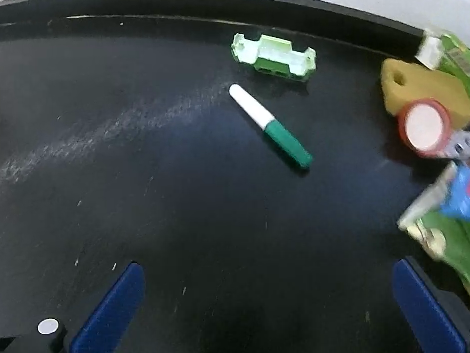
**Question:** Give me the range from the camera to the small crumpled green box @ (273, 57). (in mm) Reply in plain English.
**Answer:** From where the picture was taken, the small crumpled green box @ (273, 57) is about 273 millimeters away.

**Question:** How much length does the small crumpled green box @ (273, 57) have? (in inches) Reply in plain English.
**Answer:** At its longest, the small crumpled green box @ (273, 57) measures roughly 3.2 inches.

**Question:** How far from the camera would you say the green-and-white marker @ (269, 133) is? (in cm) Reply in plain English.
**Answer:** The z-distance from the camera to the green-and-white marker @ (269, 133) is 24.9 centimeters.

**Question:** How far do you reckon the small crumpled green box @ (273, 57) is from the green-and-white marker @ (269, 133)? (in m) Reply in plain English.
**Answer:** From the small crumpled green box @ (273, 57) to the green-and-white marker @ (269, 133) it is 0.080 meters.

